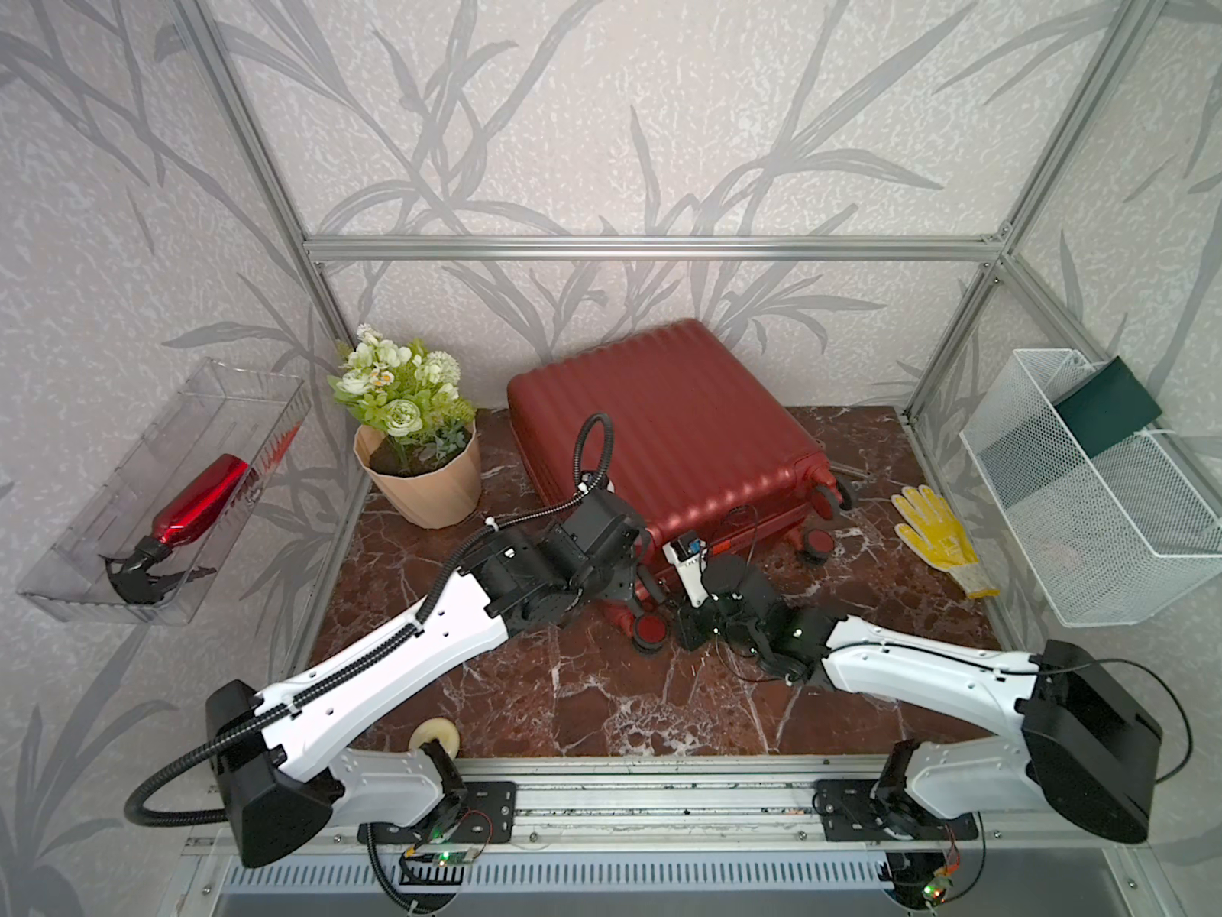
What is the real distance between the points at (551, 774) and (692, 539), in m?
0.404
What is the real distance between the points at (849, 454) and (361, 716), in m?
1.016
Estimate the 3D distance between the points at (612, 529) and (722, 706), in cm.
46.2
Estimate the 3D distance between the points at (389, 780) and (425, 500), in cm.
47.7
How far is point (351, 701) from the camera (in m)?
0.414
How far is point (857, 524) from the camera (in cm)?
105.2
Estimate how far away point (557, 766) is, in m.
0.810
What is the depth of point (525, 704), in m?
0.843
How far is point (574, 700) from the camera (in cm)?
84.9
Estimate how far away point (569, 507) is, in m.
0.542
